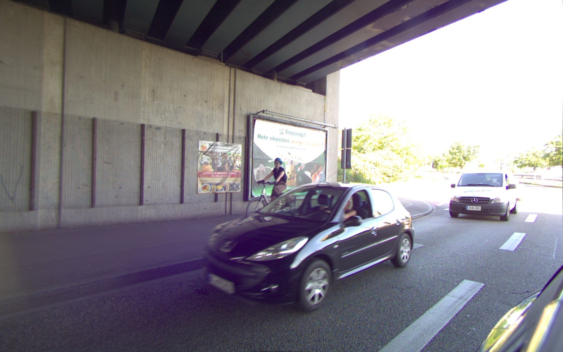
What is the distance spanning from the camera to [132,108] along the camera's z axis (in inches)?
286

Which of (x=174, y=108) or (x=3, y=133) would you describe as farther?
(x=174, y=108)

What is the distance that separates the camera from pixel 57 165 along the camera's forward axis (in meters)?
6.34

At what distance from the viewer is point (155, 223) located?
7184mm

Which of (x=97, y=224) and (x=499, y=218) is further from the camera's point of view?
(x=499, y=218)

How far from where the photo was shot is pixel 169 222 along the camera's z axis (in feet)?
24.3

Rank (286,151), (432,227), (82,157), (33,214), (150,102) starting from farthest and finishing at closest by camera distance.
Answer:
(286,151), (432,227), (150,102), (82,157), (33,214)

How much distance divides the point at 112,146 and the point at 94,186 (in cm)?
97

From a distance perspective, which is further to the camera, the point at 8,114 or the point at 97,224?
the point at 97,224

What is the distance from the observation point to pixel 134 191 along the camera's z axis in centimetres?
730

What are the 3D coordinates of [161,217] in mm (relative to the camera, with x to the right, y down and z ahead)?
(-3101, 1145, 7736)

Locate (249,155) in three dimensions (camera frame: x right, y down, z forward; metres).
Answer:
(-0.89, -0.54, 9.39)

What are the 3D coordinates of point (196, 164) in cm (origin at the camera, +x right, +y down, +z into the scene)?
(-235, -23, 837)

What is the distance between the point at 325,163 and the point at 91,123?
8029mm

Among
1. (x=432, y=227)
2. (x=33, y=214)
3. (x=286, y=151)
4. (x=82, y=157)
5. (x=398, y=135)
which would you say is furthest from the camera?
(x=398, y=135)

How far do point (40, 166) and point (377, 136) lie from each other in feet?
188

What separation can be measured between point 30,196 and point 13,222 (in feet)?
1.83

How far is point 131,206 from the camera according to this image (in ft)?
23.9

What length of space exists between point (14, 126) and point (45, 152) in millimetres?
690

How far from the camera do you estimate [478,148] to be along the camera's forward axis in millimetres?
49276

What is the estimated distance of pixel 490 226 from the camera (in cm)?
916

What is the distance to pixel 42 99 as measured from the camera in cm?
614

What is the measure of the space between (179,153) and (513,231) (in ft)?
31.3
